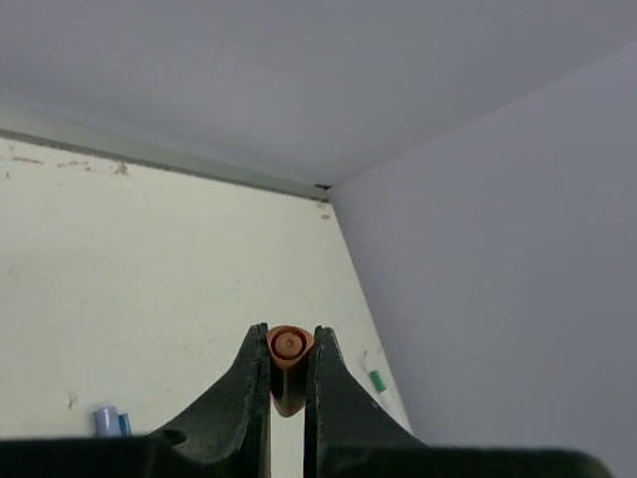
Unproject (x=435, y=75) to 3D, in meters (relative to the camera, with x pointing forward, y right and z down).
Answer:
(0.533, 0.128, -0.177)

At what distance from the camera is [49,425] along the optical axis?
285 mm

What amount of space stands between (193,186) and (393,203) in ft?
1.355

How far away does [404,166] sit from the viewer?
823mm

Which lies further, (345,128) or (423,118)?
(423,118)

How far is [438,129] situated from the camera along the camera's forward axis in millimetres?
736

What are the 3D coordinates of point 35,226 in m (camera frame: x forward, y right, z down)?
(0.329, -0.189, -0.008)

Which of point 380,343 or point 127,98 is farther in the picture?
point 380,343

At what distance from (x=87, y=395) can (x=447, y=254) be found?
0.596 metres

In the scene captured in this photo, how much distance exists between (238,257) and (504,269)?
434 mm

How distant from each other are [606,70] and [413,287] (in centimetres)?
43.0

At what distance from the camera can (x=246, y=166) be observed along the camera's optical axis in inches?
24.70

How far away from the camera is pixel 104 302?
13.88 inches

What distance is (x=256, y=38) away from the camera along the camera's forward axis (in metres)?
0.366

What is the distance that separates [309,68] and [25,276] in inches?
10.86

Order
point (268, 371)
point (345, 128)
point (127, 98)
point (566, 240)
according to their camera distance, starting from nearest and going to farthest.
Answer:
point (268, 371), point (127, 98), point (345, 128), point (566, 240)

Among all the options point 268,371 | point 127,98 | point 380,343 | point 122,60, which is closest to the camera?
point 268,371

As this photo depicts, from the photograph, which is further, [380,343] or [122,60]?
[380,343]

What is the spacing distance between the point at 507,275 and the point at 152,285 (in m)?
0.548

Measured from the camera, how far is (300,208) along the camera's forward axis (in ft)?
2.332

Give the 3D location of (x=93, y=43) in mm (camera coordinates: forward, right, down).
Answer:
(317, -143, -125)

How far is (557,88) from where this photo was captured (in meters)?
0.723

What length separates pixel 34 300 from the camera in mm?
308
